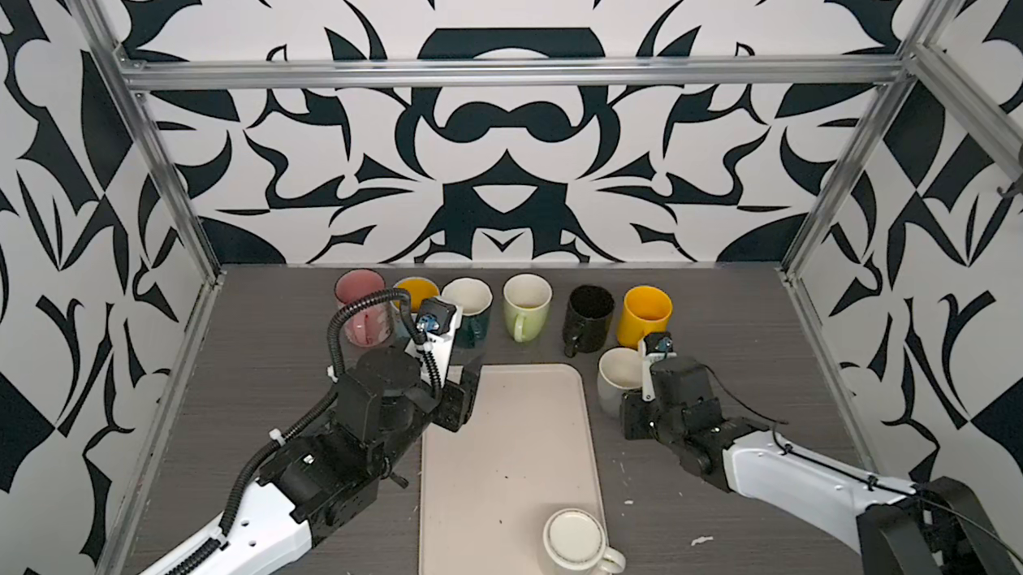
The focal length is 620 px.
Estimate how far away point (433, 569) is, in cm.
85.4
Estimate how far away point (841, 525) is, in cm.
51.9
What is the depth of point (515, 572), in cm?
85.9
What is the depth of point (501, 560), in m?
0.869
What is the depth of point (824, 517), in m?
0.539
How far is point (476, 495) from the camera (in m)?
0.923
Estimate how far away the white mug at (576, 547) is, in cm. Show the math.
Edges: (547, 567), (606, 527)
Actual span ~ 9.3 cm
Apparent span = sqrt((606 - 547)**2 + (567 - 527)**2) = 71 px
Depth = focal length * actual span / apparent span = 620 * 9.3 / 71 = 81.2 cm
